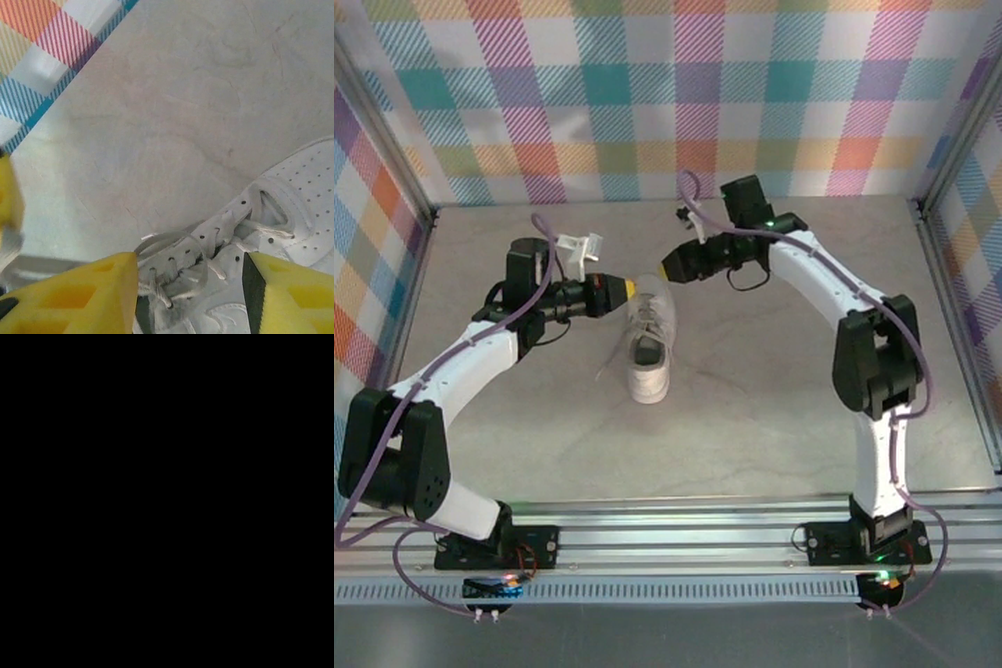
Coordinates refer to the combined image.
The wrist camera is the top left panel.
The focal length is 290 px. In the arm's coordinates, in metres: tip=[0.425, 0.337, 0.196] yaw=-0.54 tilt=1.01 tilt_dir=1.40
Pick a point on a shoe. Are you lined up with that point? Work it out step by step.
Shoe: pixel (322, 202)
Spot straight below the gripper: (301, 285)
Error right in the picture: about 0.033 m
Error up in the picture: about 0.048 m
Picture right, in the arm's axes = (cos(yaw), sin(yaw)) = (cos(-0.54), sin(-0.54)) = (0.858, -0.514)
Picture up, in the arm's axes = (-sin(yaw), cos(yaw)) = (0.514, 0.858)
Move = error right * picture right + error up * picture up = 0.033 * (0.858, -0.514) + 0.048 * (0.514, 0.858) = (0.053, 0.024) m
Goal = tip + move = (0.425, 0.337) + (0.053, 0.024) = (0.478, 0.361) m
Distance to move = sqrt(0.053^2 + 0.024^2) = 0.058 m
Lined up (within 0.02 m)? 0.058 >= 0.02, so no
